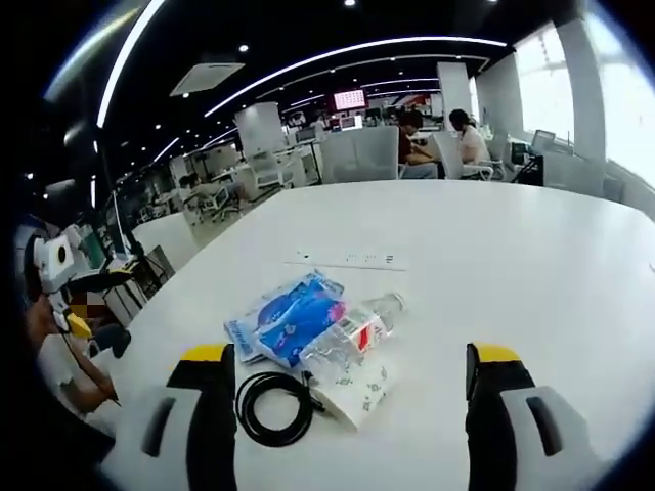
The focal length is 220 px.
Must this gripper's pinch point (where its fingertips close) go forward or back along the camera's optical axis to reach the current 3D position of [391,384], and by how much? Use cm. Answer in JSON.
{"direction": "forward", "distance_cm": 8.3}

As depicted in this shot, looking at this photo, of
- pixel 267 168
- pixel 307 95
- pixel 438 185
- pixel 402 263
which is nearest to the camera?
pixel 402 263

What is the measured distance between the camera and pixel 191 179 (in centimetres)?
331.3

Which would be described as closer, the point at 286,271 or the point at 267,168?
the point at 286,271

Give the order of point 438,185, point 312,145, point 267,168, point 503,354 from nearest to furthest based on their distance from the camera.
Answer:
point 503,354
point 438,185
point 267,168
point 312,145

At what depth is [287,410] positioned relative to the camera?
0.226 metres

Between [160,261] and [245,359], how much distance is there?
2177 millimetres

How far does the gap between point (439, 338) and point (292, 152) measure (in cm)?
387.6

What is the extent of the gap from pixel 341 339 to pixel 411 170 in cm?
192.0

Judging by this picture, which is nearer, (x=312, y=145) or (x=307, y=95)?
(x=312, y=145)

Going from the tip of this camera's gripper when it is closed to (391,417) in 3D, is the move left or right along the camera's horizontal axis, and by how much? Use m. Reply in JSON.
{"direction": "right", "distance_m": 0.045}

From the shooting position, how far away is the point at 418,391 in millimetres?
223

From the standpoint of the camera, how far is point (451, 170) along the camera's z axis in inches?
57.29

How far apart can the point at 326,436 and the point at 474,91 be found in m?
6.112

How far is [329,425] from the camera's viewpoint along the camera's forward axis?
0.672ft

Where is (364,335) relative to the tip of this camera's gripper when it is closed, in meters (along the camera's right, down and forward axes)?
(0.014, 0.053, 0.133)

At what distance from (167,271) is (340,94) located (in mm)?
3210

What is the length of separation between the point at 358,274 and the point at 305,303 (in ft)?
0.483

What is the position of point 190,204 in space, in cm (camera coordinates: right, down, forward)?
(-305.4, -91.8, 343.1)

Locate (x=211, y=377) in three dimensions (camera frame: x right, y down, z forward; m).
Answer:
(-0.053, 0.051, 0.063)

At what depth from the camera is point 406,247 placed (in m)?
0.492

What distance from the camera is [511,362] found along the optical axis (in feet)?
0.258

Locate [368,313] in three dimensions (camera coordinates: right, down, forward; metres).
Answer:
(0.032, 0.085, 0.282)

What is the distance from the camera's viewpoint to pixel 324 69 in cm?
385.0

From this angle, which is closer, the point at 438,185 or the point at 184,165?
the point at 438,185

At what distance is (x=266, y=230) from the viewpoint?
29.13 inches

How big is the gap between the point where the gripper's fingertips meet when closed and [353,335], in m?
0.141
